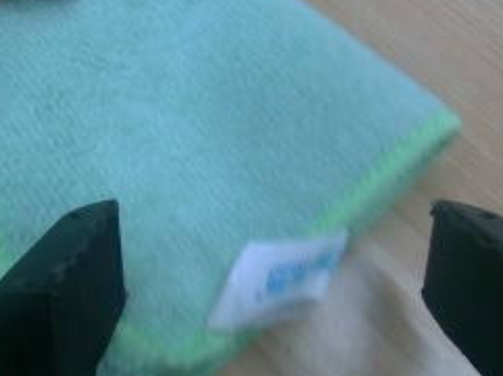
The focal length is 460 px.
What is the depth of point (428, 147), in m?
0.114
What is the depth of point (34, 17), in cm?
12.9
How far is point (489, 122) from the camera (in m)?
0.142
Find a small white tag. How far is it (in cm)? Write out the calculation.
Position in the image: (282, 270)
Edges: (272, 244), (283, 318)
Apparent size = sqrt((283 - 272)^2 + (318 - 244)^2) = 75 px
Physical size ≈ 1.8 cm
Distance = focal length * physical size / apparent size = 460 * 1.8 / 75 = 11.0 cm
